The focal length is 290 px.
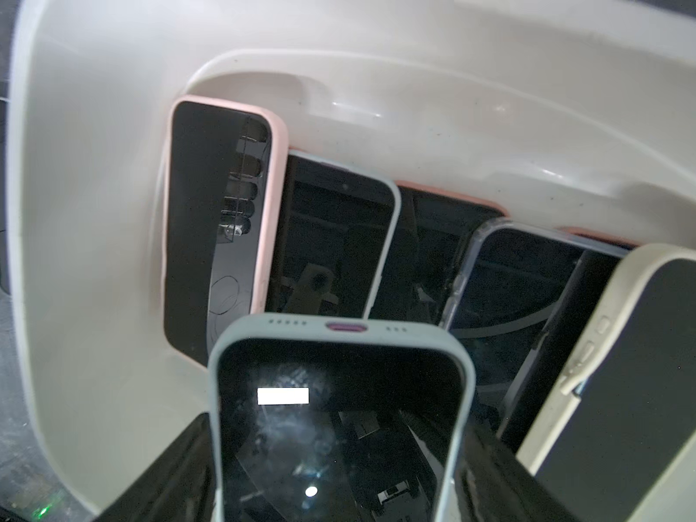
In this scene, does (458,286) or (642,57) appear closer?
(642,57)

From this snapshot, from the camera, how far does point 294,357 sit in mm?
84

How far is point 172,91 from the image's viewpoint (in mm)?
158

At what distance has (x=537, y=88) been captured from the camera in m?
0.106

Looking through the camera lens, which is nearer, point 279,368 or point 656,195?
point 279,368

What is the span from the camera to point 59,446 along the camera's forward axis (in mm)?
165

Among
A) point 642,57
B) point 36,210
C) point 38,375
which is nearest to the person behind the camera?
point 642,57

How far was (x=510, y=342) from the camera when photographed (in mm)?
155

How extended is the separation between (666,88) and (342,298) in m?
0.137

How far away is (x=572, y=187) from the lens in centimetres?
15.3

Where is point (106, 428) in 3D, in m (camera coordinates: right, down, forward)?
(-0.159, 0.102, 0.184)

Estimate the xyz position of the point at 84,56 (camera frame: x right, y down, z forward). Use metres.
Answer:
(-0.111, -0.080, 0.117)

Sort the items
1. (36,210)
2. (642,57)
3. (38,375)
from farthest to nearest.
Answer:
(38,375)
(36,210)
(642,57)

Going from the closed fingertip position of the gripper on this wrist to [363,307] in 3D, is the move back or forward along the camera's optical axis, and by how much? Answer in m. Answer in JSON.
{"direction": "forward", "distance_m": 0.068}

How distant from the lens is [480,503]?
3.15 inches

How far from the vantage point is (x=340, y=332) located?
0.082 m

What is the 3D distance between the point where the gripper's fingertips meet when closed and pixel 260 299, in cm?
8.6

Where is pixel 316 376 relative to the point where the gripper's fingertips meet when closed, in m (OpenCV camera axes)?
(-0.005, -0.018, -0.009)

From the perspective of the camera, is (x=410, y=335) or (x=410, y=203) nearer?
(x=410, y=335)

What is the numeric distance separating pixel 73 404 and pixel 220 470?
155 mm

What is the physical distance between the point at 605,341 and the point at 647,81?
3.69 inches

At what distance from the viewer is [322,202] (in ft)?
0.504

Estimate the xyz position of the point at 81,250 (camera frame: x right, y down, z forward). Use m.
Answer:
(-0.147, -0.005, 0.154)

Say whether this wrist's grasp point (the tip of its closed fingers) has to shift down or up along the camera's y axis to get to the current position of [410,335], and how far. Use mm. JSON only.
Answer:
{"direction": "up", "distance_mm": 30}

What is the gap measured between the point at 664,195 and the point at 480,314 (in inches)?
3.65

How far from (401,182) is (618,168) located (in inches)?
3.71

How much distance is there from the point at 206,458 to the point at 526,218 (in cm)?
17.5
